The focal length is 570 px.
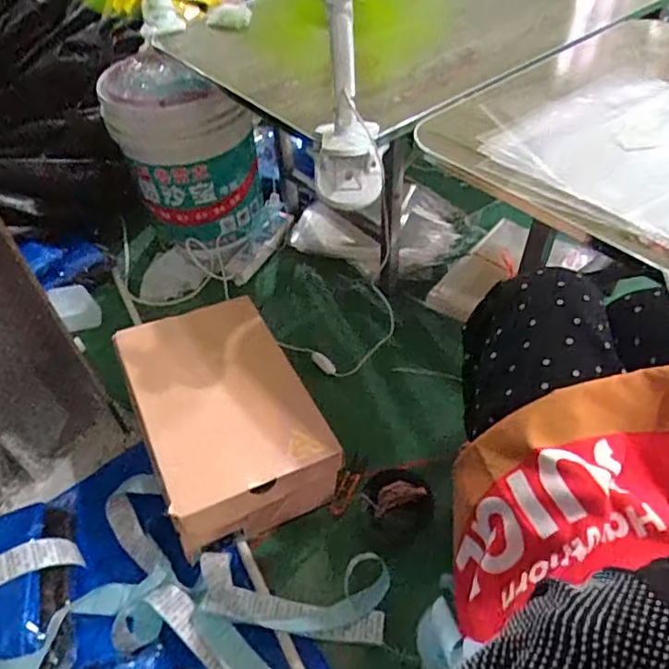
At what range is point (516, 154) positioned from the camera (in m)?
0.724

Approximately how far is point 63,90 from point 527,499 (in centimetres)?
141.1

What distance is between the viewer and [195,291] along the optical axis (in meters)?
1.248

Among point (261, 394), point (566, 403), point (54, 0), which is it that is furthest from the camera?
point (54, 0)

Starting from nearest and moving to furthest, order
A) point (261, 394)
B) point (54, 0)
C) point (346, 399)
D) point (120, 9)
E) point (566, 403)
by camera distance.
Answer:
1. point (566, 403)
2. point (261, 394)
3. point (346, 399)
4. point (54, 0)
5. point (120, 9)

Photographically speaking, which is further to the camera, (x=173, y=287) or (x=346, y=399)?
(x=173, y=287)

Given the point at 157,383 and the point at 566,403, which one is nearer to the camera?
the point at 566,403

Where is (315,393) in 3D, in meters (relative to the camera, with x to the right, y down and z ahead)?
(-0.036, 0.112, 1.083)

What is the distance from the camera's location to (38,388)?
0.932 m

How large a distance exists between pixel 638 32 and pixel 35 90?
1292mm

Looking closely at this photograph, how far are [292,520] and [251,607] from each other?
5.67 inches

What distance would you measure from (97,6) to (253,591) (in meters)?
1.508

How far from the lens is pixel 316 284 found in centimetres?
131.9

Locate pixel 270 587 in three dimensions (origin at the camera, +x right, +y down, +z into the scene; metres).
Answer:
(-0.093, 0.366, 0.825)

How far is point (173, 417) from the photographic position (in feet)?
2.754

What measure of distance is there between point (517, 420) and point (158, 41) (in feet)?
3.417

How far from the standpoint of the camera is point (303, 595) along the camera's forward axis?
2.676ft

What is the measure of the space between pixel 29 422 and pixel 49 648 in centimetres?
37.0

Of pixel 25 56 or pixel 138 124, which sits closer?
pixel 138 124

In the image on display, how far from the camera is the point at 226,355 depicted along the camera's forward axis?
98.1 cm

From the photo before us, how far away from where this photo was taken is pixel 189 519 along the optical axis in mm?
748

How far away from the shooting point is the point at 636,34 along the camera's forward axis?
0.989m

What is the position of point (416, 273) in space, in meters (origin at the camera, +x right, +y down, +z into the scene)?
(0.181, -0.136, 1.262)
